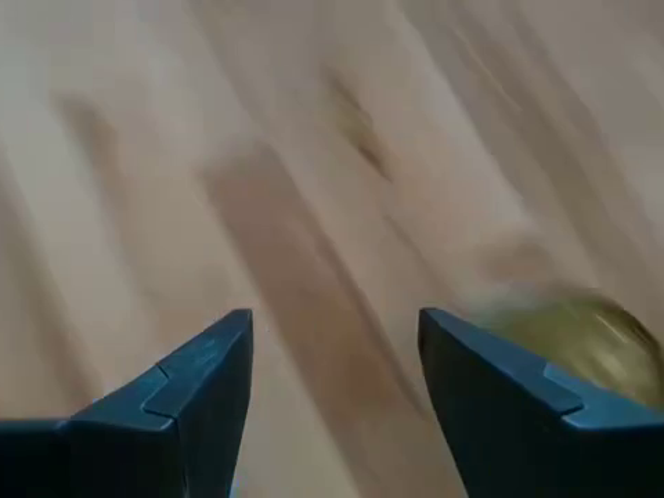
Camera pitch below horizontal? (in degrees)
83 deg.
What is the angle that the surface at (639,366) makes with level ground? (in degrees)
1 deg.
